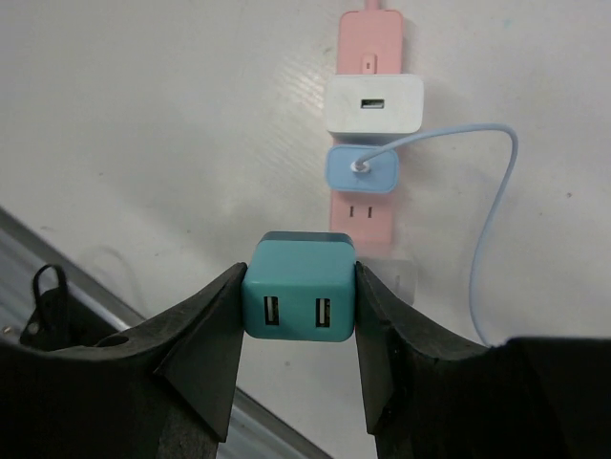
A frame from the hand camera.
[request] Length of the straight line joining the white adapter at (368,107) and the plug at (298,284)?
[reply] about 123 millimetres
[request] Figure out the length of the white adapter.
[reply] about 53 millimetres
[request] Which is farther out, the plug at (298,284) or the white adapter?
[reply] the white adapter
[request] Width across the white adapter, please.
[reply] about 36 millimetres
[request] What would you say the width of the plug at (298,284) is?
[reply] about 38 millimetres
